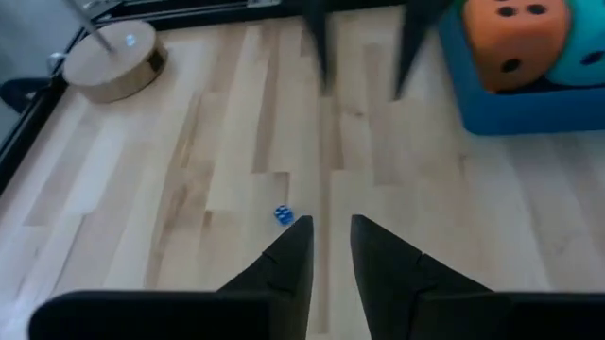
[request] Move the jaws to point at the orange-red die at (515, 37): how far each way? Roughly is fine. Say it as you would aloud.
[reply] right nineteen centimetres, up eight centimetres
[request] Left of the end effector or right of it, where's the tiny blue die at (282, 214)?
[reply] left
